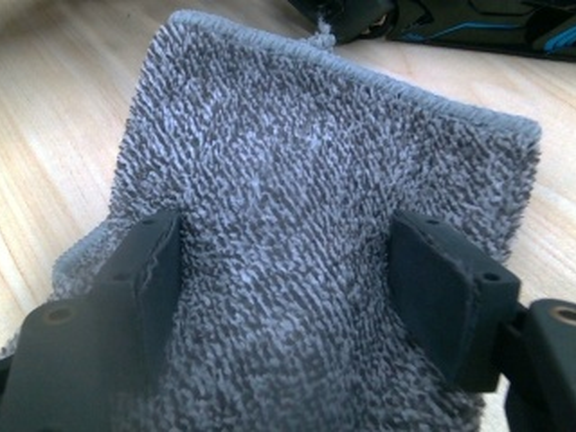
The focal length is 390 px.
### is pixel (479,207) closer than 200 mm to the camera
yep

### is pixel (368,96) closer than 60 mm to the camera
nope

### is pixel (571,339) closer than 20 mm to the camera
nope

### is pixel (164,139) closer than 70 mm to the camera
nope

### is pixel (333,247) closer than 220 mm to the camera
yep

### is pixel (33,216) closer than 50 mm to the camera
nope

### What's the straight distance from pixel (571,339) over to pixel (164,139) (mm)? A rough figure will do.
91 mm

